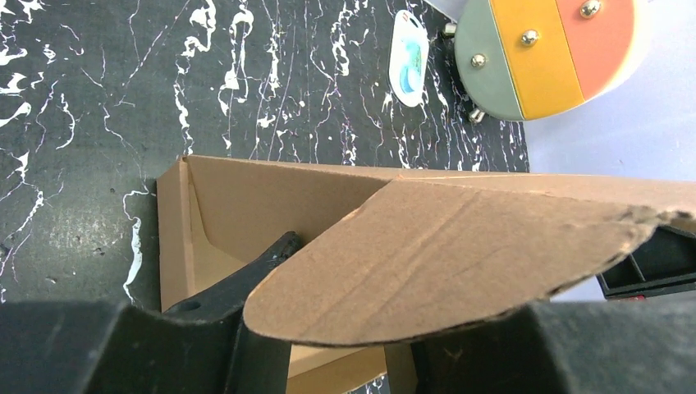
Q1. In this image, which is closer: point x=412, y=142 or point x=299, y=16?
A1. point x=299, y=16

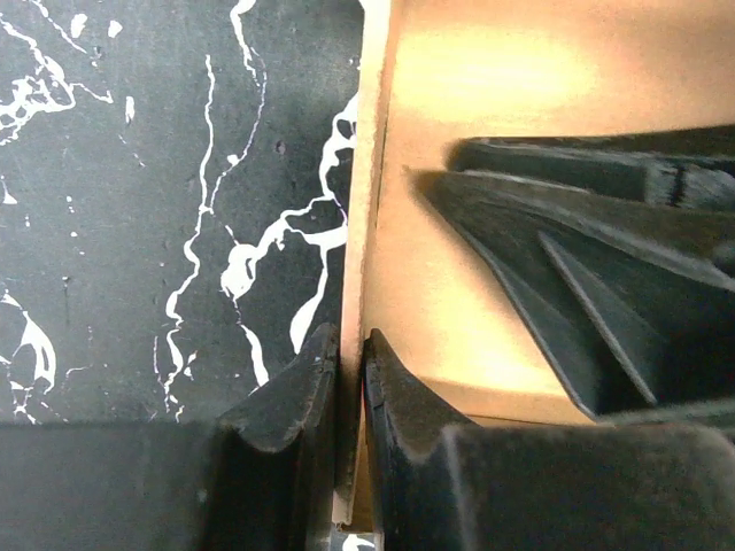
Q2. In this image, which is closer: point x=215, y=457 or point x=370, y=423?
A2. point x=215, y=457

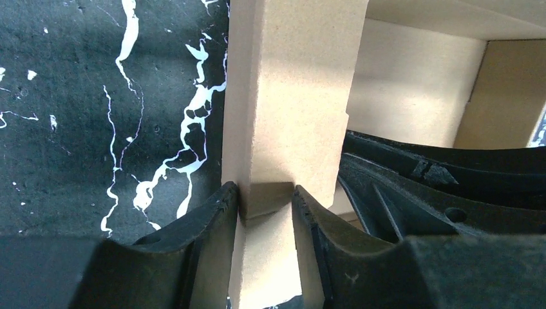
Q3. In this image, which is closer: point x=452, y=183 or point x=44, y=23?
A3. point x=44, y=23

